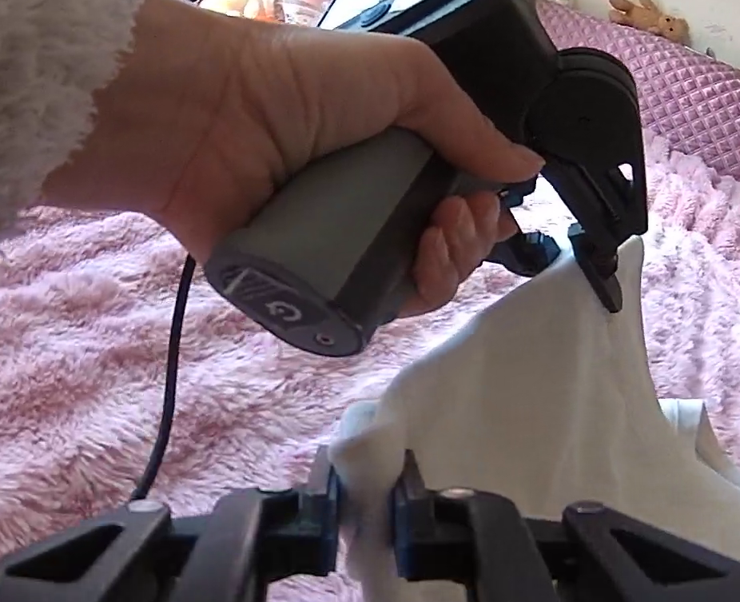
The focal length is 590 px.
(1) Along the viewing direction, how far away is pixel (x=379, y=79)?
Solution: 6.2 inches
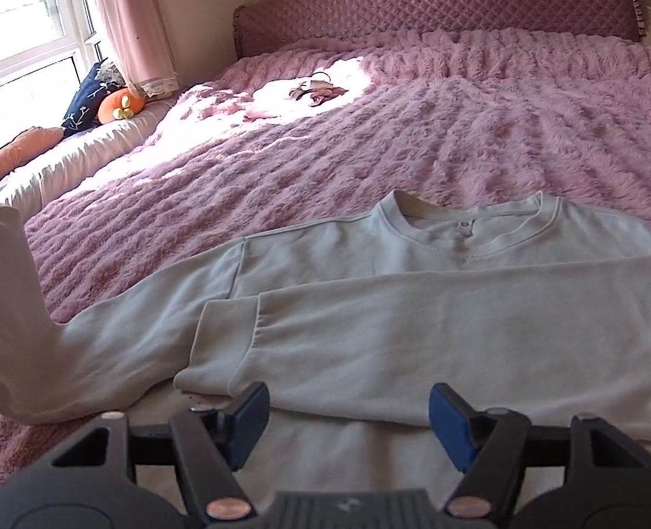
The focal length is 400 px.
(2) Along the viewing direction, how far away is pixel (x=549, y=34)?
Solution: 52.7 inches
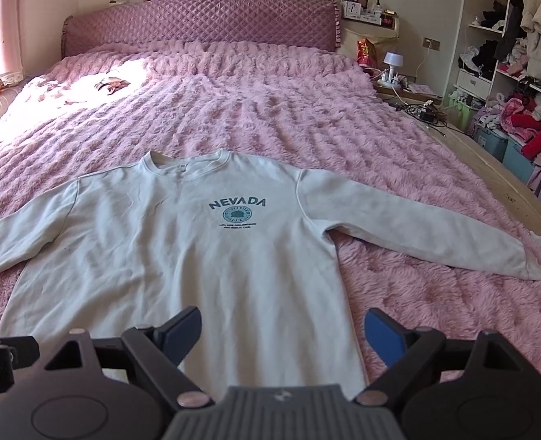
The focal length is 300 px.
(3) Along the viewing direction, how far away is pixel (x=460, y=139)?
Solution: 44.9 inches
